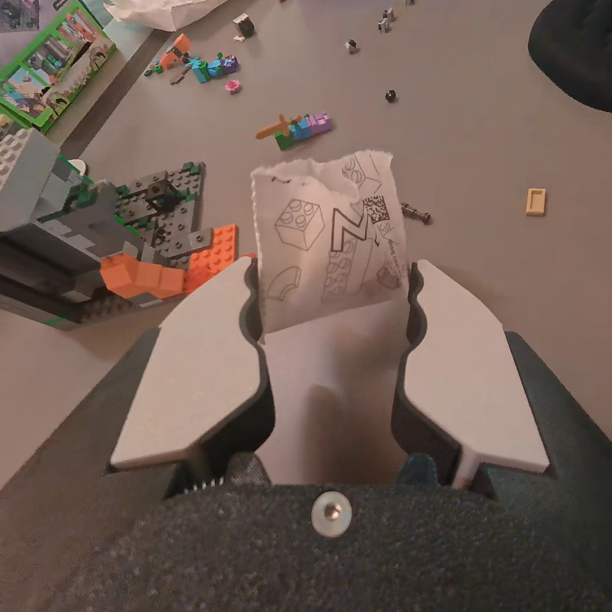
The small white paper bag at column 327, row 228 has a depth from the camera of 11.1 cm.
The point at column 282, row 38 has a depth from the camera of 33.4 cm.
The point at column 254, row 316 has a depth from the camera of 10.5 cm.
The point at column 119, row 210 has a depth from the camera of 28.3 cm.
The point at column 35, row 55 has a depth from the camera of 40.4 cm.
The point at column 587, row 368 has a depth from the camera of 12.5 cm.
